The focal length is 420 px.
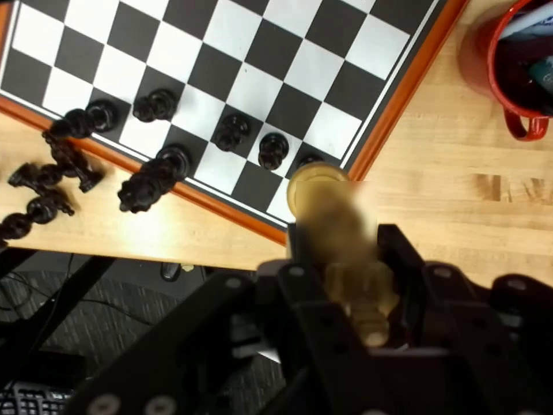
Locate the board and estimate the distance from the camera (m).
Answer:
[251,75], 0.378 m

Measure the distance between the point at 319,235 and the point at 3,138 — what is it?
1.348 ft

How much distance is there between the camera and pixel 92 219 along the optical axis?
1.498 ft

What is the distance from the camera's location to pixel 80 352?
170.3cm

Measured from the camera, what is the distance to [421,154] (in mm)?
410

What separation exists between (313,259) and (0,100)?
40.3 cm

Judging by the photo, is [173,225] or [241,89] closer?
[241,89]

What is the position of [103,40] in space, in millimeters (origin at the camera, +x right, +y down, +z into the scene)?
(-155, -150, 377)

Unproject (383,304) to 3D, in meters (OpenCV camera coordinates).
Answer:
(0.036, 0.032, 0.141)

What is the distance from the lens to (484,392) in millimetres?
75

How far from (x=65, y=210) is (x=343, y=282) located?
38.8cm

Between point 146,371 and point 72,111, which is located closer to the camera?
point 146,371

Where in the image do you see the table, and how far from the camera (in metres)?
(436,230), 0.437 metres

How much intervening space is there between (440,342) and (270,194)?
1.043ft

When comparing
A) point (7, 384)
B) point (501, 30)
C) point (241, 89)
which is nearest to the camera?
point (501, 30)

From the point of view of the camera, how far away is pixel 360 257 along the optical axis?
15.0cm

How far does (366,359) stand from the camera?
3.31 inches

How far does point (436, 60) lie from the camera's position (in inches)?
14.94

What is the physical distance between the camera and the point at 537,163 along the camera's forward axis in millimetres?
406
